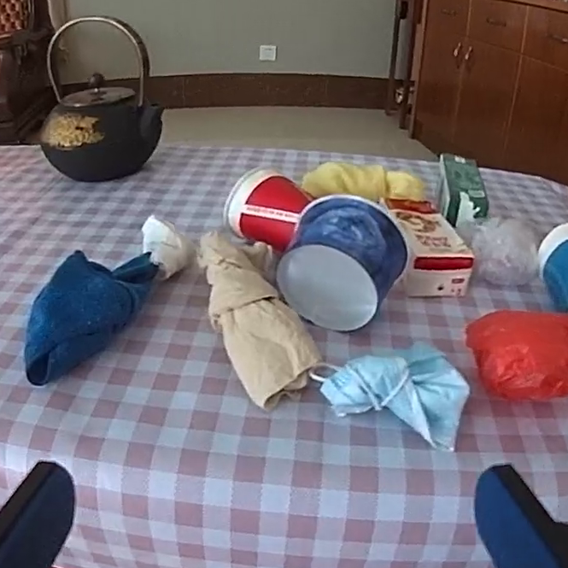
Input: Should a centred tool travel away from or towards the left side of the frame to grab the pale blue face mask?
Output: away from
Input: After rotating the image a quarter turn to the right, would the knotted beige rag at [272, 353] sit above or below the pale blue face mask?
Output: above
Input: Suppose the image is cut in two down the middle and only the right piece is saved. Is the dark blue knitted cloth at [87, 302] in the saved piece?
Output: no
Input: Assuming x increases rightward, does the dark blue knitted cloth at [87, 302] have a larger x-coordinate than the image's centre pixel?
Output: no
